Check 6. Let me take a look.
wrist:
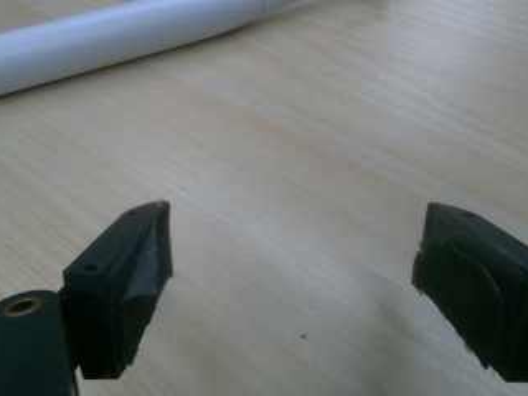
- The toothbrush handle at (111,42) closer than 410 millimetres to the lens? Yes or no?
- yes
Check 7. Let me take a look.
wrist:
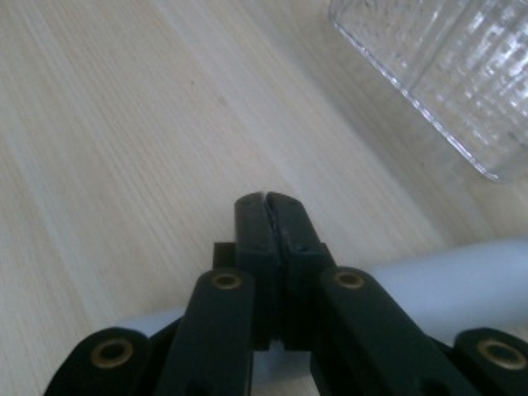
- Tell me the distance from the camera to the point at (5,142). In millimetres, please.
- roughly 130 millimetres
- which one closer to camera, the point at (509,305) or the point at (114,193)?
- the point at (509,305)
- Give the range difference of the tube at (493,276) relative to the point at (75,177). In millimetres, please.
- roughly -32 millimetres
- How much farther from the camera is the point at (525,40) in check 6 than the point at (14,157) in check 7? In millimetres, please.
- 53 millimetres
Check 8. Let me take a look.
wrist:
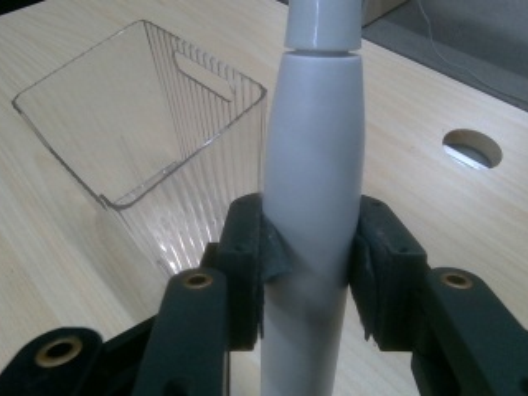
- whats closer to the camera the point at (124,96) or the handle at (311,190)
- the handle at (311,190)
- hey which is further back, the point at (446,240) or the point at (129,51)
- the point at (446,240)
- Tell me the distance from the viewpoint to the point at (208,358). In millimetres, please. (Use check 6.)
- roughly 116 millimetres
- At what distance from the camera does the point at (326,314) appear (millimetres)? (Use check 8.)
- roughly 93 millimetres
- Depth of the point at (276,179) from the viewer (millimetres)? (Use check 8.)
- roughly 85 millimetres
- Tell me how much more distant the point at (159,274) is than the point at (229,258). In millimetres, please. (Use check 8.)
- roughly 169 millimetres
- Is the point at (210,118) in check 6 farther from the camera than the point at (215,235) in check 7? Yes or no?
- yes
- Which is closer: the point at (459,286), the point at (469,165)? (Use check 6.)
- the point at (459,286)
